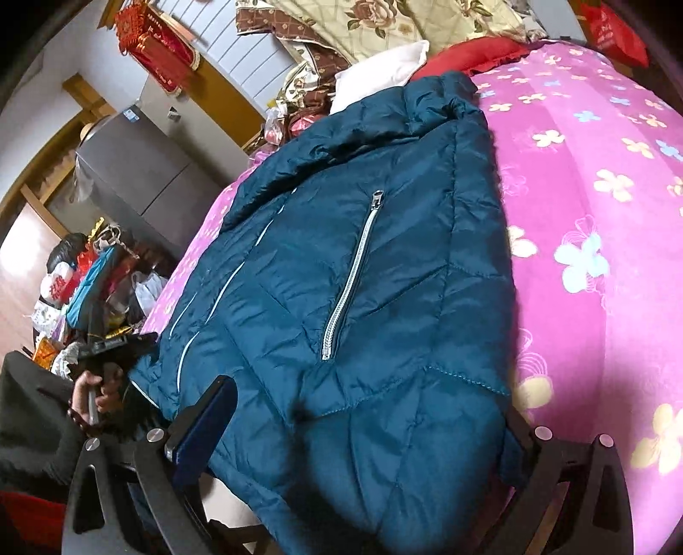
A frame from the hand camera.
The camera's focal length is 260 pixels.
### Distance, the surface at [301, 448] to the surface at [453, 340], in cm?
8.7 cm.

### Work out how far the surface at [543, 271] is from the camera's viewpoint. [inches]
4.4 in.

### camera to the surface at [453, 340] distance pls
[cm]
10.3 cm.

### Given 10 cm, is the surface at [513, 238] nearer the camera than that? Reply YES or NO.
NO.

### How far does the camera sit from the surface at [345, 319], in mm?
154 mm.

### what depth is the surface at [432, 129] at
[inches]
9.4 in.

